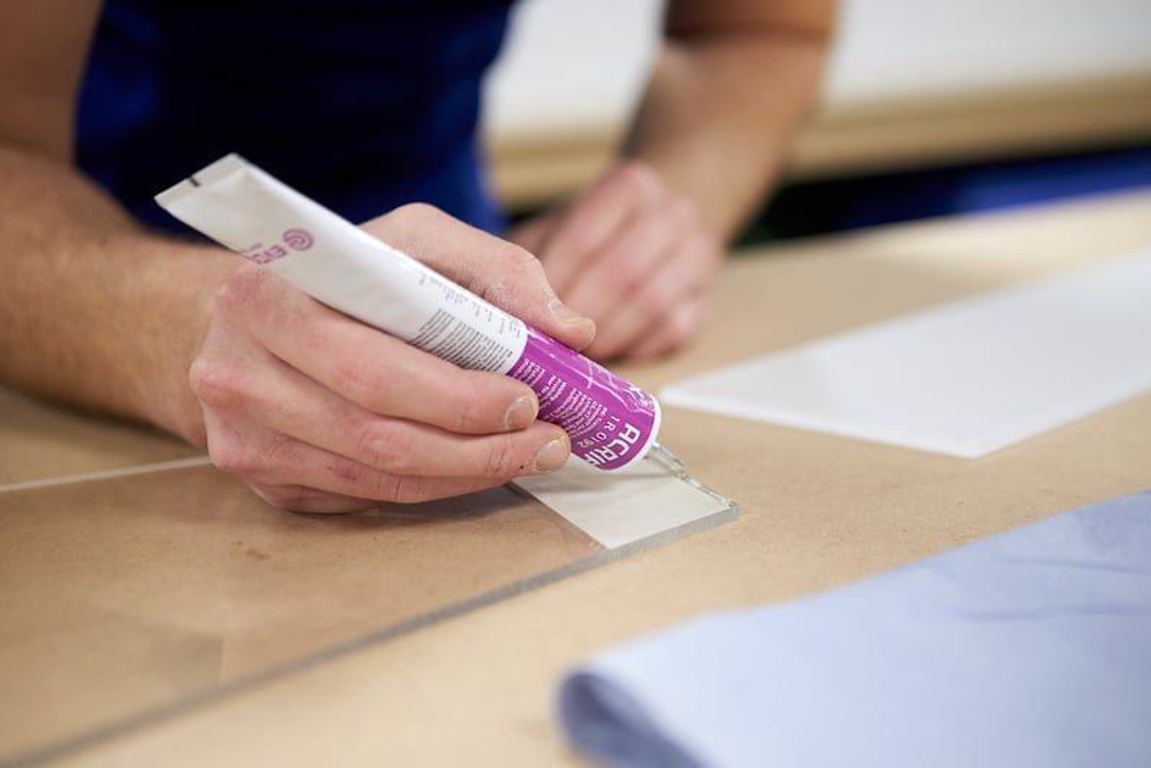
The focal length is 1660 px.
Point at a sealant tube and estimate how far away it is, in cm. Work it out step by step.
Pixel: (415, 305)
Edges: (186, 180), (652, 439)
Apparent size = sqrt((652 - 186)^2 + (439 - 180)^2) = 533 px
Real size: about 15.0 cm
Depth = focal length * real size / apparent size = 1660 * 15.0 / 533 = 46.7 cm
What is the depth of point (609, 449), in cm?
52.0
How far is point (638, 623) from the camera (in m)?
0.46
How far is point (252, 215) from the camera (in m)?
0.44
